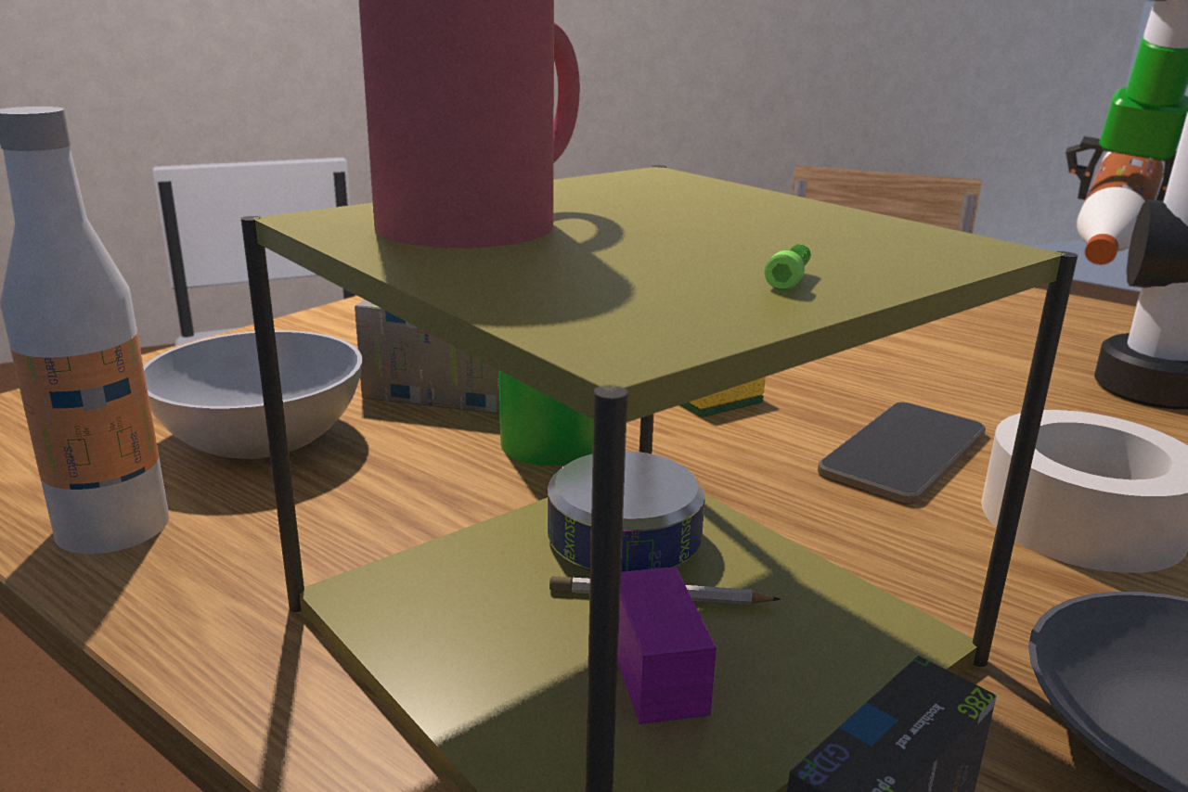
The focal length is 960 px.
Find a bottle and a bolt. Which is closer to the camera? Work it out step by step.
Bottle: pixel (75, 351), depth ≈ 48.5 cm
Bolt: pixel (787, 267), depth ≈ 32.6 cm
Depths: 32.6 < 48.5
Closer to the camera: bolt
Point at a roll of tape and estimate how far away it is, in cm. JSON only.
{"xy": [1093, 504], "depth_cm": 52.1}
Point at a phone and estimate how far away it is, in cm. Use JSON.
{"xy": [902, 452], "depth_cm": 64.6}
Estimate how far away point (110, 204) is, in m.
3.274
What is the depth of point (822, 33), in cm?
417.7
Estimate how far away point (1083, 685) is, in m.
0.431
